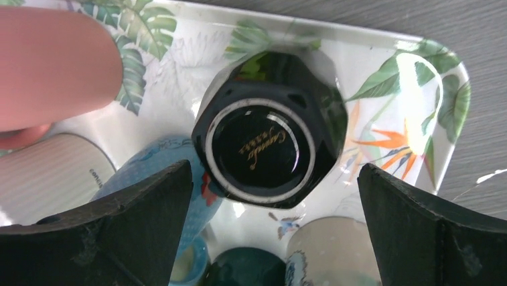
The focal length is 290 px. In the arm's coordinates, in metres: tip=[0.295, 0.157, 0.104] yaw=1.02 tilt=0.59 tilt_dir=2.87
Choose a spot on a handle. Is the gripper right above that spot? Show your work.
Handle: pixel (30, 134)
Spot straight below the gripper: (296, 123)
Offset right in the picture ≈ -0.216 m
Offset up in the picture ≈ -0.011 m
Picture right, in the arm's axes = (cos(yaw), sin(yaw)) = (cos(1.02), sin(1.02)) = (0.523, 0.852)
Picture up, in the arm's axes = (-sin(yaw), cos(yaw)) = (-0.852, 0.523)
Move = offset right * picture right + offset up * picture up = -0.216 * (0.523, 0.852) + (-0.011) * (-0.852, 0.523) = (-0.104, -0.190) m
Target = tip + move = (0.295, 0.157) + (-0.104, -0.190) = (0.191, -0.033) m
Length of the move = sqrt((-0.104)^2 + (-0.190)^2) = 0.217 m
Lined up (within 0.02 m)? 0.217 >= 0.02, so no
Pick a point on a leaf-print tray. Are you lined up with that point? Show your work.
Leaf-print tray: pixel (403, 83)
Spot straight below the gripper: (296, 123)
Offset right in the picture ≈ 0.079 m
Offset up in the picture ≈ 0.034 m
Picture right, in the arm's axes = (cos(yaw), sin(yaw)) = (cos(1.02), sin(1.02)) = (0.523, 0.852)
Picture up, in the arm's axes = (-sin(yaw), cos(yaw)) = (-0.852, 0.523)
Move = offset right * picture right + offset up * picture up = 0.079 * (0.523, 0.852) + 0.034 * (-0.852, 0.523) = (0.012, 0.085) m
Target = tip + move = (0.295, 0.157) + (0.012, 0.085) = (0.307, 0.242) m
Length of the move = sqrt(0.012^2 + 0.085^2) = 0.086 m
Lined up (within 0.02 m)? 0.086 >= 0.02, so no
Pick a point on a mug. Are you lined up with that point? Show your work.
Mug: pixel (59, 55)
Spot straight below the gripper: (296, 123)
Offset right in the picture ≈ -0.148 m
Offset up in the picture ≈ 0.054 m
Picture right, in the arm's axes = (cos(yaw), sin(yaw)) = (cos(1.02), sin(1.02)) = (0.523, 0.852)
Picture up, in the arm's axes = (-sin(yaw), cos(yaw)) = (-0.852, 0.523)
Move = offset right * picture right + offset up * picture up = -0.148 * (0.523, 0.852) + 0.054 * (-0.852, 0.523) = (-0.123, -0.098) m
Target = tip + move = (0.295, 0.157) + (-0.123, -0.098) = (0.172, 0.059) m
Length of the move = sqrt((-0.123)^2 + (-0.098)^2) = 0.157 m
Lined up (within 0.02 m)? 0.157 >= 0.02, so no
